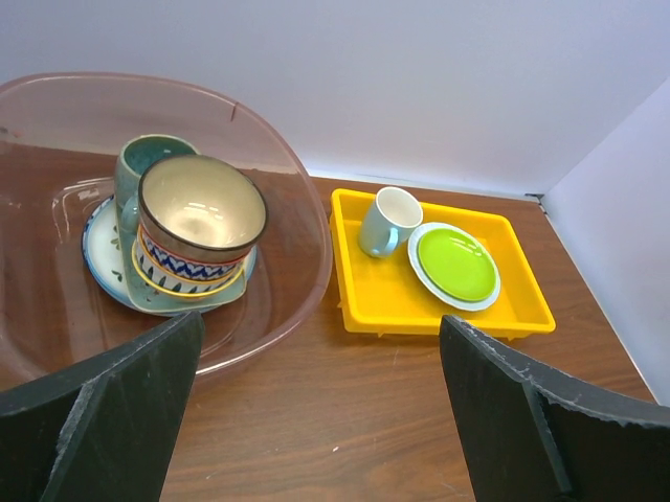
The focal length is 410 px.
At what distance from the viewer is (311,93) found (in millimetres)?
673

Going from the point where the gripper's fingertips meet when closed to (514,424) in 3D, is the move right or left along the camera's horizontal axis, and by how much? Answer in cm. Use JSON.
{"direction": "right", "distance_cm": 4.5}

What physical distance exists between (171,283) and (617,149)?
955mm

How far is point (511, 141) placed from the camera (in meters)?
0.87

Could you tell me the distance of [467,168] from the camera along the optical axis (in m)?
0.91

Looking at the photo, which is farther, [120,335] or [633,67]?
[633,67]

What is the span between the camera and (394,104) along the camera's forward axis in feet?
2.38

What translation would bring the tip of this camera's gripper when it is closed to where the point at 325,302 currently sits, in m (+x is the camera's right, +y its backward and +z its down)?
(-0.017, -0.470, 0.049)

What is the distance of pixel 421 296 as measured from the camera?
0.69 m

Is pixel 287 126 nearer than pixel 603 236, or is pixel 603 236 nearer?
pixel 287 126

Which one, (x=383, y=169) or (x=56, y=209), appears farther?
(x=383, y=169)

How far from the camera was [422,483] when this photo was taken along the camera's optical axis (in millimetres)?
513

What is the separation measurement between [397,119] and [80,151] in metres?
0.53

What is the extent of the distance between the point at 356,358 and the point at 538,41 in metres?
0.60

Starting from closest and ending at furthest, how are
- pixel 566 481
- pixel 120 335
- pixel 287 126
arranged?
pixel 566 481
pixel 120 335
pixel 287 126

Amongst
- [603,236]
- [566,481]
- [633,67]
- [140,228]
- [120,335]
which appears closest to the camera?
[566,481]

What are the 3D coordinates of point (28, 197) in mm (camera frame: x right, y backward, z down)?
(-424, -546, -78)

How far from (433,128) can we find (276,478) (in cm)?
65.1

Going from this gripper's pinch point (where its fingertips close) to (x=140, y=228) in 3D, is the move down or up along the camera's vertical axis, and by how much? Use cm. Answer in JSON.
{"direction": "up", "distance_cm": 5.0}

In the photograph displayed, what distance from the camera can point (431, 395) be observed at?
0.59 metres

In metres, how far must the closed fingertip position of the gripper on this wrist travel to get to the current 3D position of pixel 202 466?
0.39

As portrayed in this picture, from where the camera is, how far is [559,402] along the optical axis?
0.237 feet

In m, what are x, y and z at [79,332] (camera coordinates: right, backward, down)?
(-0.308, -0.474, 0.091)

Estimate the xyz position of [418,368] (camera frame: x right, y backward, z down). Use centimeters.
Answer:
(11.4, -61.0, 17.1)

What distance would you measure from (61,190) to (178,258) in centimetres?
31.5

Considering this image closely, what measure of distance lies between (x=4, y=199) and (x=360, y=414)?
54.7 cm

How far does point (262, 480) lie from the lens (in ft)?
1.49
